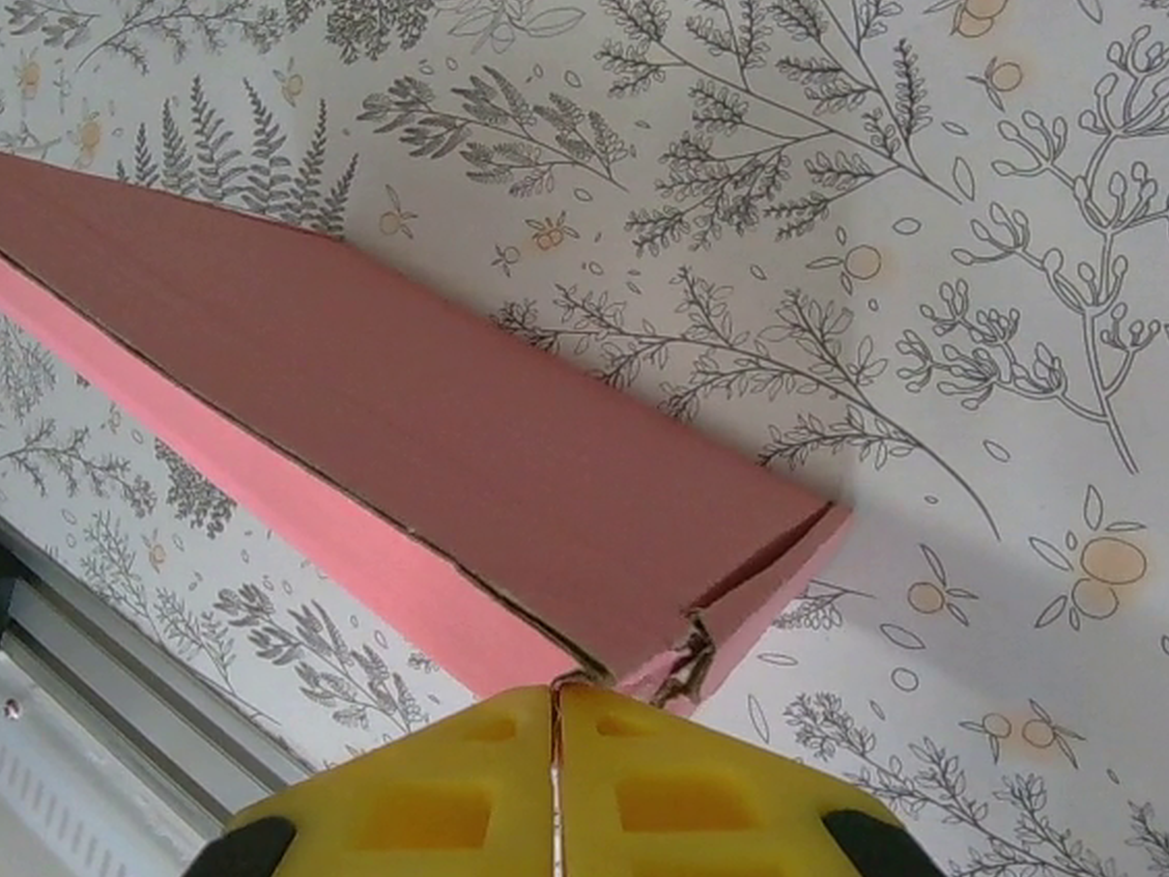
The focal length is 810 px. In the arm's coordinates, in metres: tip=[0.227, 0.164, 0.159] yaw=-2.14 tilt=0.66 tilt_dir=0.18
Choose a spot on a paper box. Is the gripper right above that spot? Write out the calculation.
Paper box: at (542, 529)
Spot straight below the gripper: (796, 552)
Gap right in the picture ≈ -0.014 m
Gap up in the picture ≈ 0.020 m
Picture right, in the arm's axes = (cos(yaw), sin(yaw)) = (cos(-2.14), sin(-2.14)) = (-0.539, -0.842)
Picture up, in the arm's axes = (-sin(yaw), cos(yaw)) = (0.842, -0.539)
Move = gap right · picture right + gap up · picture up = -0.014 · (-0.539, -0.842) + 0.020 · (0.842, -0.539) = (0.024, 0.001) m
Target = tip + move = (0.227, 0.164) + (0.024, 0.001) = (0.251, 0.165) m
Length of the move = √(0.024² + 0.001²) = 0.024 m
Lined up (within 0.02 m)? 0.024 ≥ 0.02, so no
